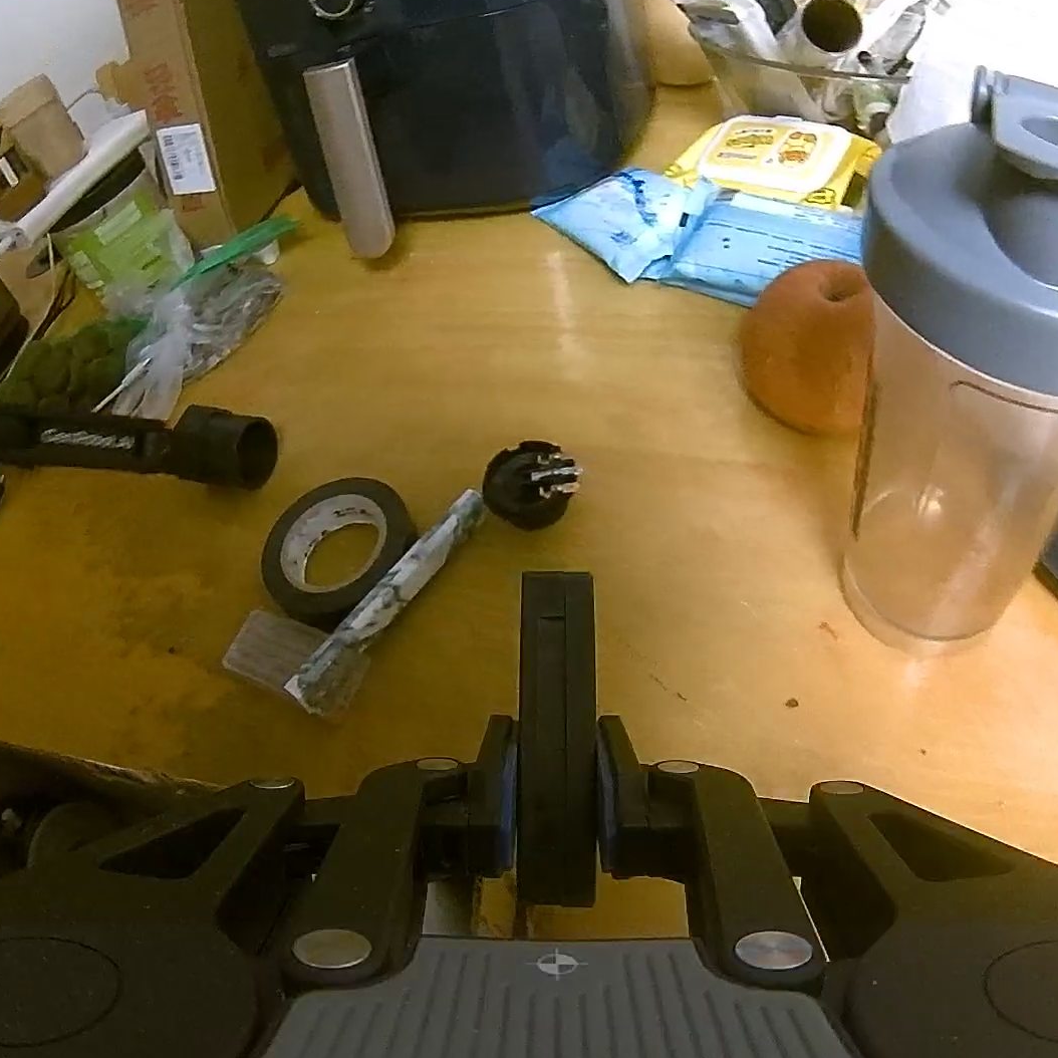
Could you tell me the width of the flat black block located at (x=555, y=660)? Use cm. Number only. 1.3
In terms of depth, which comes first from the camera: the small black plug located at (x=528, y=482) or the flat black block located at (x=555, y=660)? flat black block
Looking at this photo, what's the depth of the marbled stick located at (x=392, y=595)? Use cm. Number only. 30.3
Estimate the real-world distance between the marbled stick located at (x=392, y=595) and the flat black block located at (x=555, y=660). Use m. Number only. 0.185
